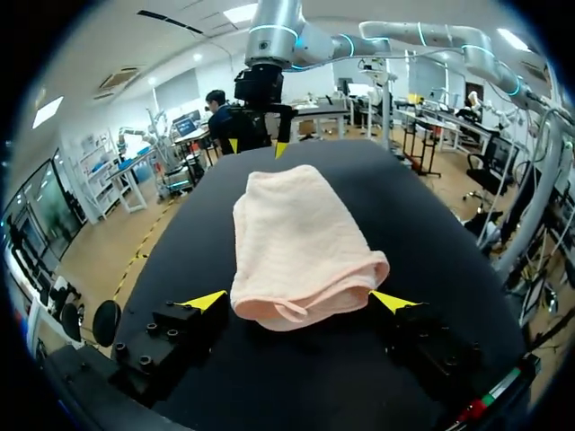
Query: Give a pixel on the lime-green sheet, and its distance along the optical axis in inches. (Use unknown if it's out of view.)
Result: unknown
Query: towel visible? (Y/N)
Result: Y
